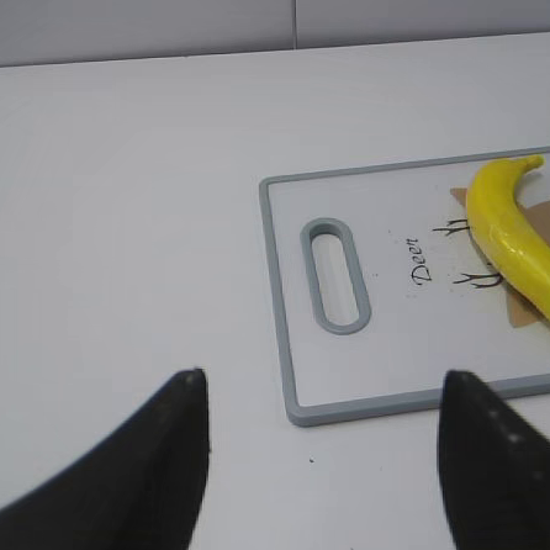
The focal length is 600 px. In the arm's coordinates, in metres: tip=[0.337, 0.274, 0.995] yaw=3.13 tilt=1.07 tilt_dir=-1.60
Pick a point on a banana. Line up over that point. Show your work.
Banana: pixel (537, 257)
Spot straight below the gripper: below the image
Gap right in the image ≈ 0.154 m
Gap up in the image ≈ 0.218 m
Image right, in the arm's axes = (cos(yaw), sin(yaw)) = (cos(3.13), sin(3.13)) = (-1.000, 0.012)
Image up, in the arm's axes = (-sin(yaw), cos(yaw)) = (-0.012, -1.000)
Move = gap right * image right + gap up * image up = 0.154 * (-1.000, 0.012) + 0.218 * (-0.012, -1.000) = (-0.157, -0.216) m
New position = tip + move = (0.337, 0.274) + (-0.157, -0.216) = (0.180, 0.058) m
Length of the move = sqrt((-0.157)^2 + (-0.216)^2) = 0.267 m
Lined up to begin with (within 0.02 m)? 0.267 >= 0.02, so no
